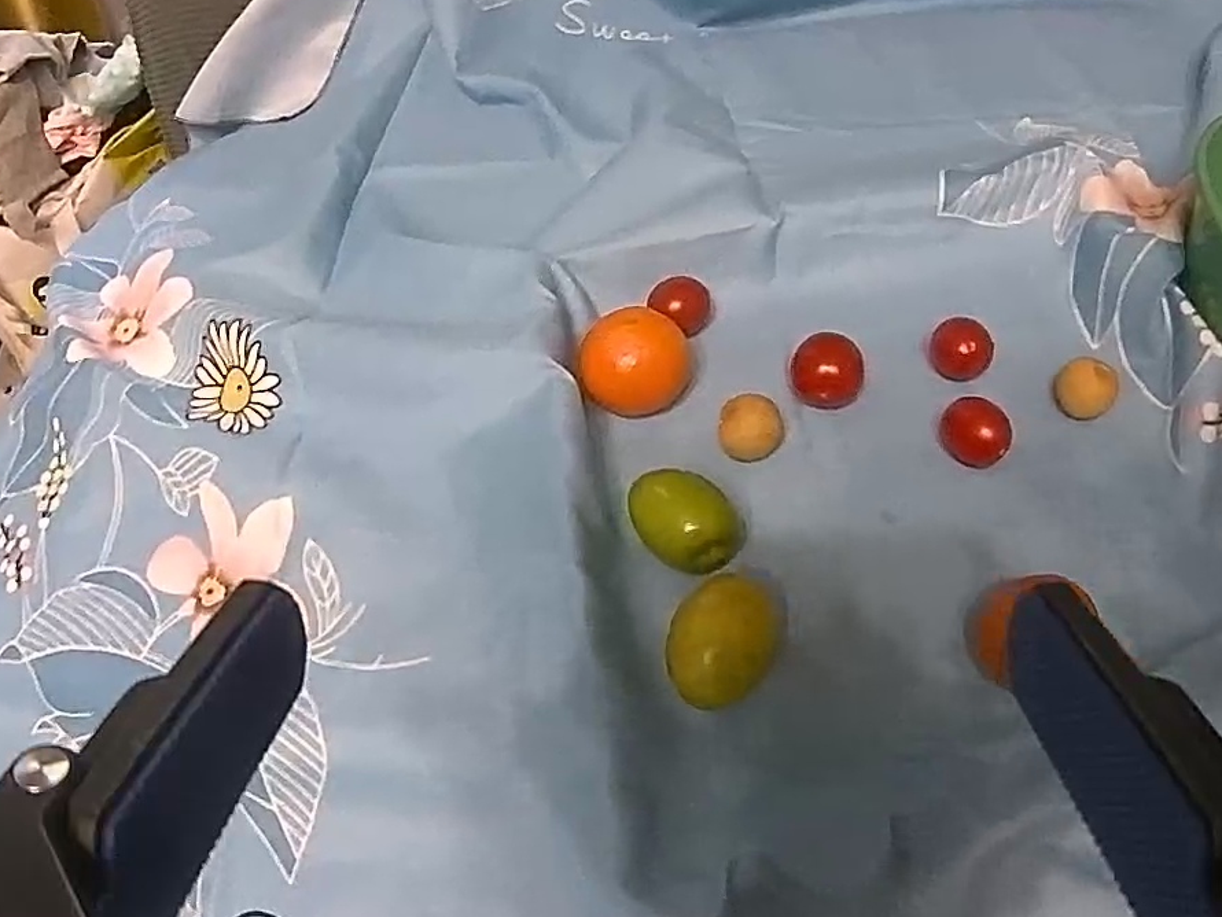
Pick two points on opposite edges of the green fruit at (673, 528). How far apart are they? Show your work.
Real span ~ 3.2 cm
Endpoints: (651, 551), (715, 487)
Apparent span = sqrt((715 - 651)**2 + (551 - 487)**2) = 91 px
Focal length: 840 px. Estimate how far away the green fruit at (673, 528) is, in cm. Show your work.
Distance from the camera = focal length * real span / apparent span = 840 * 3.2 / 91 = 29.5 cm
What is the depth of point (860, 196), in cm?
39.6
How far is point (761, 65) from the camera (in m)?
0.55
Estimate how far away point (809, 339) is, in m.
0.34
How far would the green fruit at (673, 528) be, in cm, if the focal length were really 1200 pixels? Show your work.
Distance from the camera = focal length * real span / apparent span = 1200 * 3.2 / 91 = 42.2 cm
